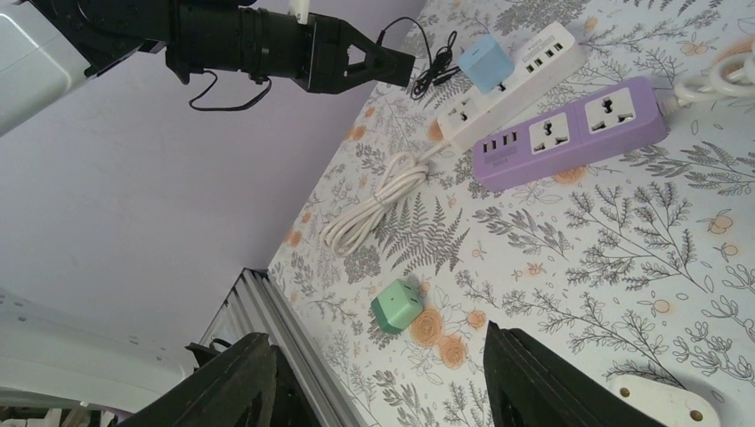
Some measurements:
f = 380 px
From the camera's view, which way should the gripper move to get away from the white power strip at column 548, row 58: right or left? left
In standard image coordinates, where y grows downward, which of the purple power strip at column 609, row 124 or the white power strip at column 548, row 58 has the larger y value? the purple power strip
